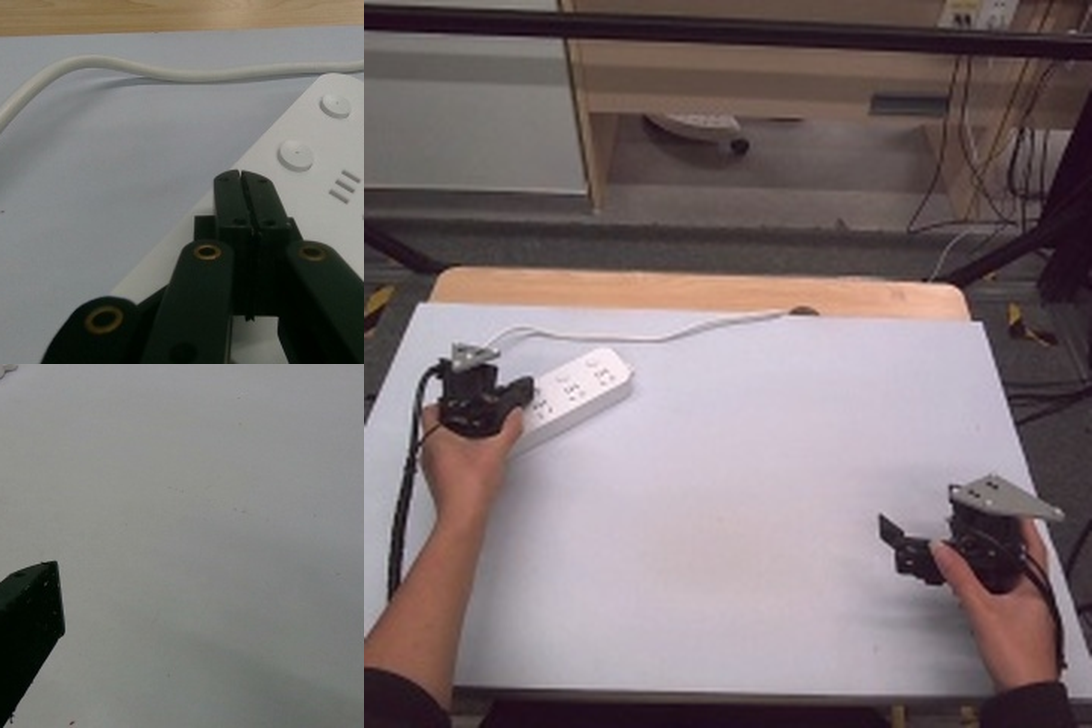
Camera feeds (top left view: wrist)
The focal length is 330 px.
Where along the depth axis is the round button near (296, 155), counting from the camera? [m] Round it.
~0.13 m

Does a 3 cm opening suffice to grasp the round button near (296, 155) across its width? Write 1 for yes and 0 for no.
1

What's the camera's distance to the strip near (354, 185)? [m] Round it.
~0.13 m

